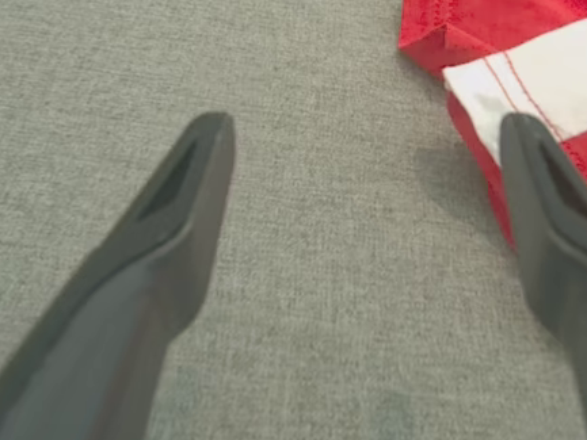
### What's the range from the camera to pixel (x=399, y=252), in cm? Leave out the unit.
18.0

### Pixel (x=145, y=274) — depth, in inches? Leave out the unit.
3.1

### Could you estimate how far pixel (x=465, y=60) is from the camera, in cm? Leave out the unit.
19.9

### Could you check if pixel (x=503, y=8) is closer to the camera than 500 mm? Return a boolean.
True

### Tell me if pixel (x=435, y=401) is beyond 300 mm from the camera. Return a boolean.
False

